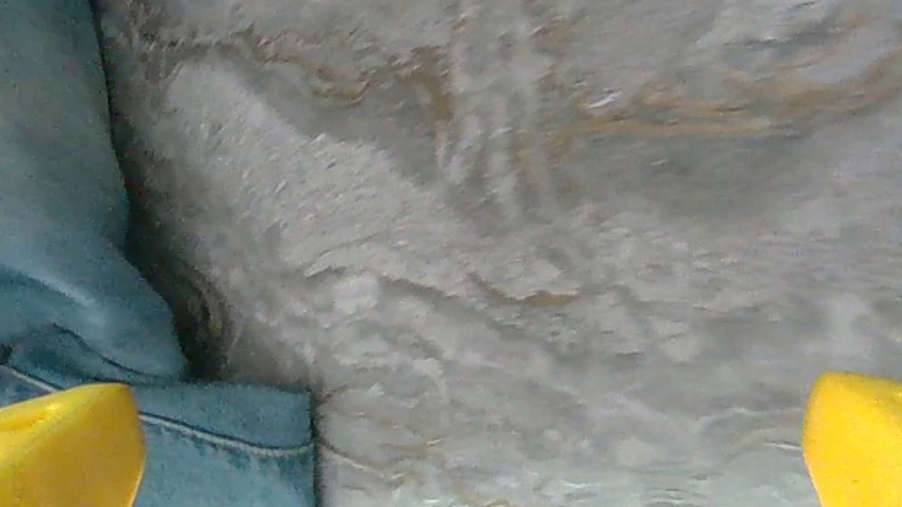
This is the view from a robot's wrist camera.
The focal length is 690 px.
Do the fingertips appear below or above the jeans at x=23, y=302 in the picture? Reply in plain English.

In the picture, the fingertips are below the jeans at x=23, y=302.

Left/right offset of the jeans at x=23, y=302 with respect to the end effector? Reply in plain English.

To be in line with the jeans at x=23, y=302, the fingertips should slide 205 millimetres left.

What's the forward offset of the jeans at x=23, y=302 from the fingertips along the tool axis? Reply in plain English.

The remaining forward travel before the fingers are even with the jeans at x=23, y=302 is 189 millimetres.

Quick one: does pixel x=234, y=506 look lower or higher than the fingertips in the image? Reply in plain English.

Pixel x=234, y=506 is lower in the image.

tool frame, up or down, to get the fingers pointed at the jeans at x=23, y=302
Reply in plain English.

For pointing at the jeans at x=23, y=302, the required vertical shift in the gripper's own frame is down.

